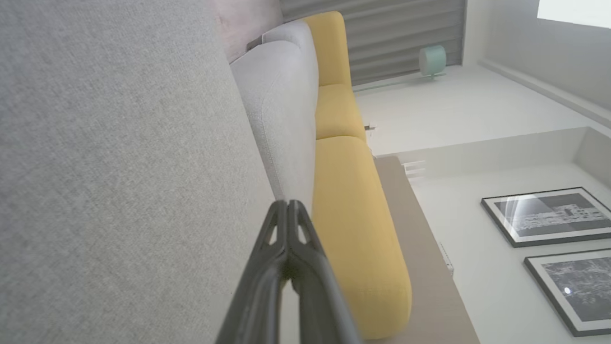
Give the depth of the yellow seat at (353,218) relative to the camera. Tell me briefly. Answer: In this image, the depth of the yellow seat at (353,218) is roughly 111 centimetres.
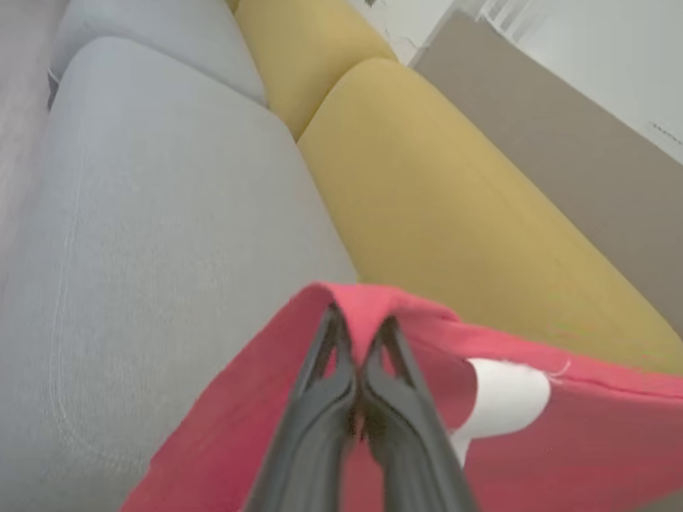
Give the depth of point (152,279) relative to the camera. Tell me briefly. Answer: In this image, the depth of point (152,279) is roughly 63 centimetres.
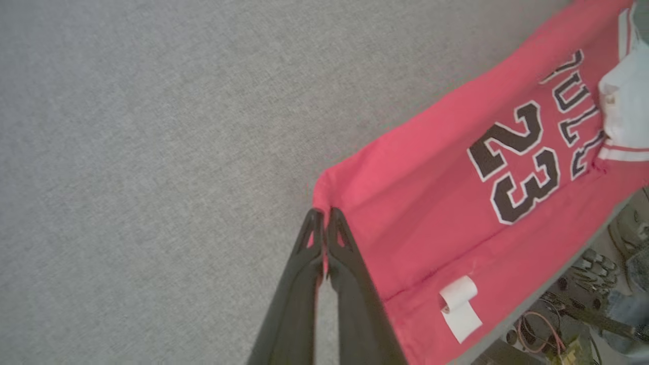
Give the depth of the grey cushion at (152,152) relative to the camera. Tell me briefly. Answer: In this image, the depth of the grey cushion at (152,152) is roughly 16 centimetres.
